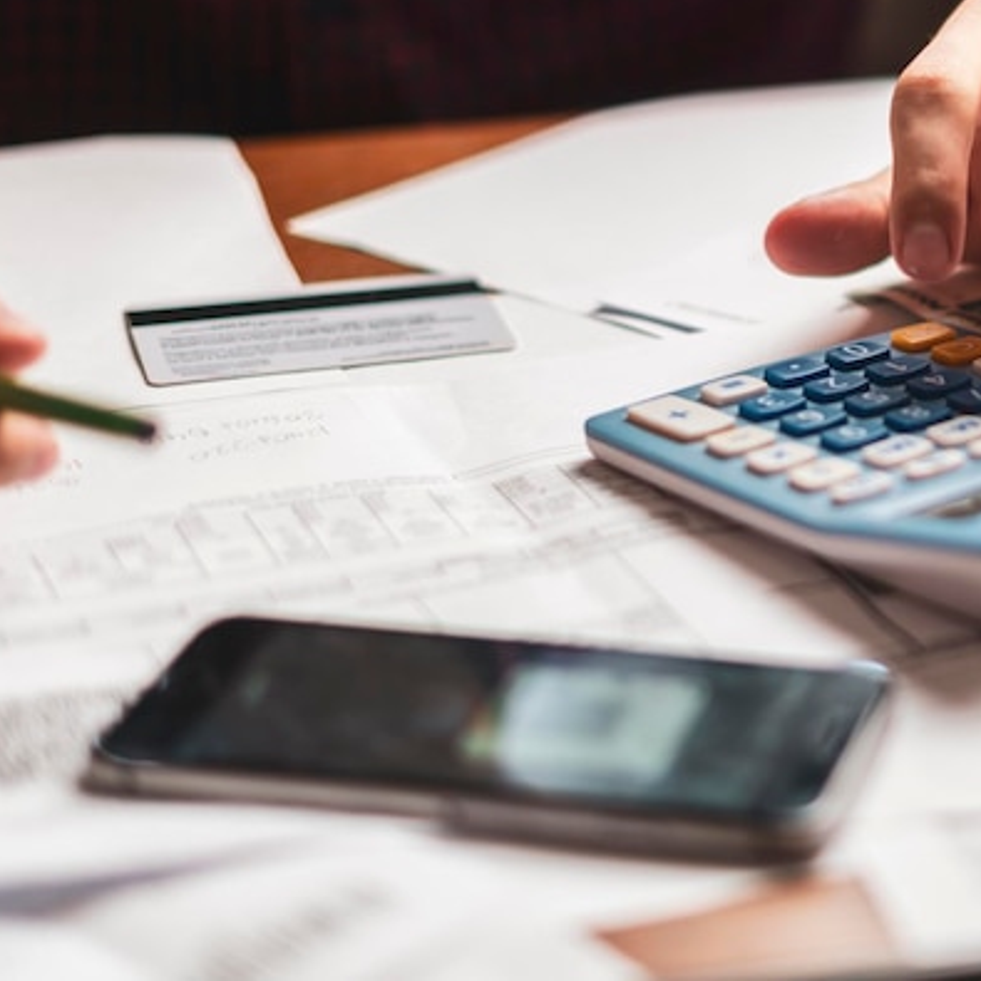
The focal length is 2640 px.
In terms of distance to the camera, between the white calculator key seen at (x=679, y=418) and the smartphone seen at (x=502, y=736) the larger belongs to the white calculator key.
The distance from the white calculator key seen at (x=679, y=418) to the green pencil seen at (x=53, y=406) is 12.7cm.
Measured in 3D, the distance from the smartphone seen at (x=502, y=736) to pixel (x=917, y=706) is 7.3cm.
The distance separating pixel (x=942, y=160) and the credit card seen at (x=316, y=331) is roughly 15.5cm.
